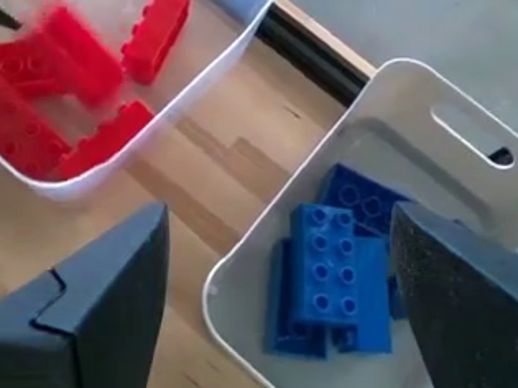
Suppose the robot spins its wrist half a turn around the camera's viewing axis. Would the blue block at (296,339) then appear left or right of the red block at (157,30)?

left

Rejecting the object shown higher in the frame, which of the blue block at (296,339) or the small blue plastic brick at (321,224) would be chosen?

the blue block

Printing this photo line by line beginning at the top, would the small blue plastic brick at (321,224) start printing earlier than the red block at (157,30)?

no

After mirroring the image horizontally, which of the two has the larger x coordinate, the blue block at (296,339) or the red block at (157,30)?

the red block

